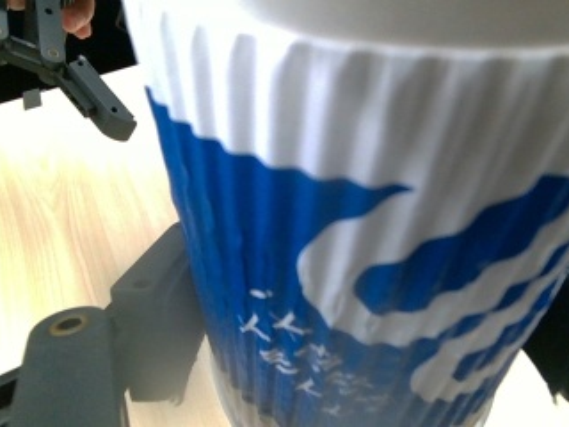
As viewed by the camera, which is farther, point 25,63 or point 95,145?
point 95,145

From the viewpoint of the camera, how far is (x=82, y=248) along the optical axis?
0.36 metres

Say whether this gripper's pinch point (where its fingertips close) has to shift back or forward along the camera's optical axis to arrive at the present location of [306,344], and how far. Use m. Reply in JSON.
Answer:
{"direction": "back", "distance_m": 0.056}

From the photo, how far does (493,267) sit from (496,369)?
0.091ft

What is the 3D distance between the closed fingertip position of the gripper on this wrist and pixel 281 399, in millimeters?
55

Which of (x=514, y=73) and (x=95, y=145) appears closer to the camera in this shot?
(x=514, y=73)

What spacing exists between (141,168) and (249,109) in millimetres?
416

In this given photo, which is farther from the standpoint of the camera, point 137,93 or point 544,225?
point 137,93

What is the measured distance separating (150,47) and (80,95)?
185 millimetres

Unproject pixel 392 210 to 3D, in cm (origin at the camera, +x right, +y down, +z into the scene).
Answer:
(1.2, 0.0, 4.1)

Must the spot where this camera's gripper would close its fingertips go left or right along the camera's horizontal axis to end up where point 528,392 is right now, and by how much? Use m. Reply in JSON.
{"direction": "right", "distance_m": 0.146}

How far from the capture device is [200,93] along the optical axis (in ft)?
0.13

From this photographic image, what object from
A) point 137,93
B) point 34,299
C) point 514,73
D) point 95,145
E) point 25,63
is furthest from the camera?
point 137,93

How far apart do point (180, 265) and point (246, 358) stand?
0.071 feet

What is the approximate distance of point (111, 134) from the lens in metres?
0.21

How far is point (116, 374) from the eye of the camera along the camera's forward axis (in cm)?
5.5

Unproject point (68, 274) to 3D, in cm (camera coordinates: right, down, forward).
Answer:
(-18.1, 5.2, 34.0)

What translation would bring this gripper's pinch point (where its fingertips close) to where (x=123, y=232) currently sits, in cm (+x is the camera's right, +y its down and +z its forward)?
(-16.4, 1.1, 25.5)

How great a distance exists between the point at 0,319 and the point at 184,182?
348 mm

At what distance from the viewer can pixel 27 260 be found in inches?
13.99

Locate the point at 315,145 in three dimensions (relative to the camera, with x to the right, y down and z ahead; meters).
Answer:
(0.003, -0.007, 0.038)

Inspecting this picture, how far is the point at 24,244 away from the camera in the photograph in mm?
369

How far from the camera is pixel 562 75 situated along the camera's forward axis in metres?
0.03

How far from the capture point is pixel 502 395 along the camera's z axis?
246mm

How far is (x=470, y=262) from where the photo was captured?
0.04 meters

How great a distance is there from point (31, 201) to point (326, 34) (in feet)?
1.48

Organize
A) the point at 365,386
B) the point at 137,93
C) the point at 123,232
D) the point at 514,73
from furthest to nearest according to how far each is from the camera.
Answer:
1. the point at 137,93
2. the point at 123,232
3. the point at 365,386
4. the point at 514,73
